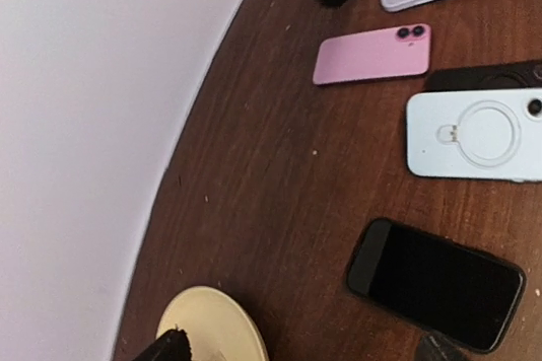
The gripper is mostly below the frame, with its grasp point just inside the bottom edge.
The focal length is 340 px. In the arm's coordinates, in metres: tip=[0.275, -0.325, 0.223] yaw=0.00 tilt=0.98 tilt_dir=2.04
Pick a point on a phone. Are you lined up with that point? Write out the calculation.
Phone: pixel (460, 292)
Going straight down, the gripper lands at: (444, 322)
Offset right in the picture ~ 0.017 m
Offset up in the picture ~ 0.023 m
Picture right, in the arm's axes = (cos(yaw), sin(yaw)) = (cos(0.00), sin(0.00)) = (1.000, 0.000)
Picture up, in the arm's axes = (-sin(yaw), cos(yaw)) = (0.000, 1.000)
Move = offset right * picture right + offset up * picture up = 0.017 * (1.000, 0.000) + 0.023 * (0.000, 1.000) = (0.017, 0.023) m
Target = tip + move = (0.275, -0.325) + (0.017, 0.023) = (0.292, -0.302) m
Length of the move = sqrt(0.017**2 + 0.023**2) = 0.029 m
Lined up (within 0.02 m)? 0.029 >= 0.02, so no
